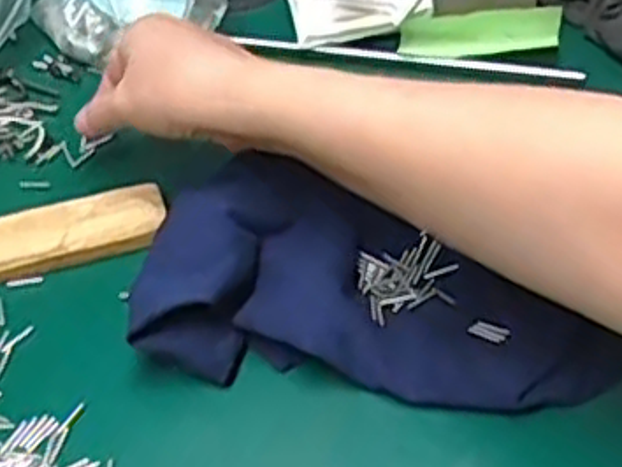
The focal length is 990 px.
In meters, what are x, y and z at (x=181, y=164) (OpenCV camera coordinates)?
(-0.068, -0.036, 0.523)

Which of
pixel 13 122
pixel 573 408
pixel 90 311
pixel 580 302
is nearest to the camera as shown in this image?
pixel 580 302

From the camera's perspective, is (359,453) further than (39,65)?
No

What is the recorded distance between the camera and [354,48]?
60.0cm

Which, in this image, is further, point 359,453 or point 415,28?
point 415,28

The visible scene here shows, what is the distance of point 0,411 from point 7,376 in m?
0.02

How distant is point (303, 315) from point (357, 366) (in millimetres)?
32

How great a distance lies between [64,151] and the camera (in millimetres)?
558

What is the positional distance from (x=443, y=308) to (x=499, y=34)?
22.1cm

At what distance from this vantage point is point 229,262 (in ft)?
1.42

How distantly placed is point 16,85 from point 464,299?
315 mm

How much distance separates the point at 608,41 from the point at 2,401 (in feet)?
1.30

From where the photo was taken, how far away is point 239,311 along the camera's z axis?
1.459ft

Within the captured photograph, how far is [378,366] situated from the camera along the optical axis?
429mm

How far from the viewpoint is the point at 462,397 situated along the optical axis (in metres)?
0.42

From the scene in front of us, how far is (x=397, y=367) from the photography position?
42.9cm

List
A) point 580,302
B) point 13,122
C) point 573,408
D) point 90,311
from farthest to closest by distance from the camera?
1. point 13,122
2. point 90,311
3. point 573,408
4. point 580,302

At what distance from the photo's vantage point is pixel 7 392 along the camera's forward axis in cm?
44.5

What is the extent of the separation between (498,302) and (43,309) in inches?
8.43

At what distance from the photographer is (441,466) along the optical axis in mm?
403

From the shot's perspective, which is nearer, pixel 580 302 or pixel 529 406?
pixel 580 302

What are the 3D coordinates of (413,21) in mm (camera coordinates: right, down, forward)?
(63, -129, 604)

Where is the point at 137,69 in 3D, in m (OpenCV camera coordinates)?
(-0.081, -0.077, 0.466)
